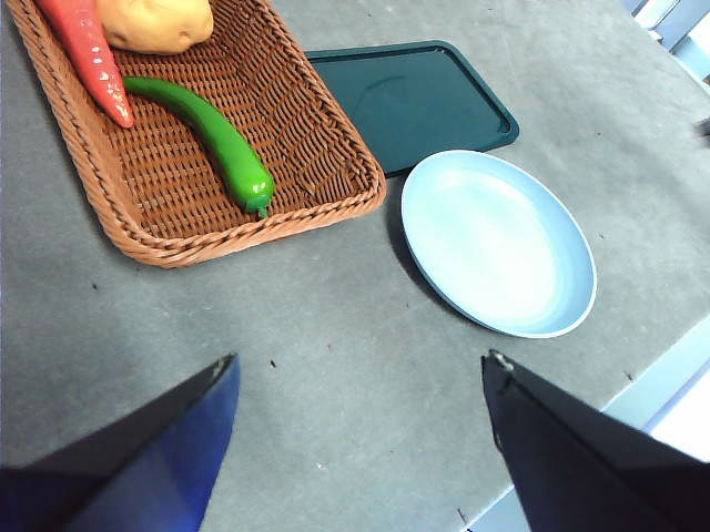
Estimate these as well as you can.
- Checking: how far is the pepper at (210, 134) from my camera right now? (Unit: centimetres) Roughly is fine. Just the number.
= 37
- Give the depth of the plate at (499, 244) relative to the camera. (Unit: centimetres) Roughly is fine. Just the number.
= 48
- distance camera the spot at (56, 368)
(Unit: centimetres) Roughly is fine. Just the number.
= 29
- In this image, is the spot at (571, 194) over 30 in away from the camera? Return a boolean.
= False
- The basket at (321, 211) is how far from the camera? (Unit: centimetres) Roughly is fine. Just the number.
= 34
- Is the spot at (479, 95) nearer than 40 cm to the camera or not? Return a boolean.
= False
